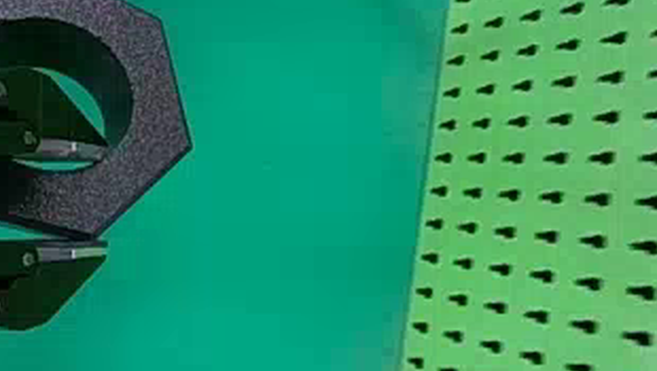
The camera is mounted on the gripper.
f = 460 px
Input: Which is closer to the camera if you compare pixel (206, 140) and pixel (369, 240)?
Output: pixel (206, 140)
Input: i need the depth for pixel (596, 43)
Output: 60.1 centimeters
Input: How much distance separates the camera from pixel (605, 143)?
Output: 57.4 centimeters
Input: camera to pixel (647, 289) distance pls
Output: 52.9 centimeters
Input: Would you say pixel (359, 193) sits under 30 centimeters away from the camera?
Output: no
Input: What distance is pixel (619, 7) from the camera at?
Output: 59.4 centimeters
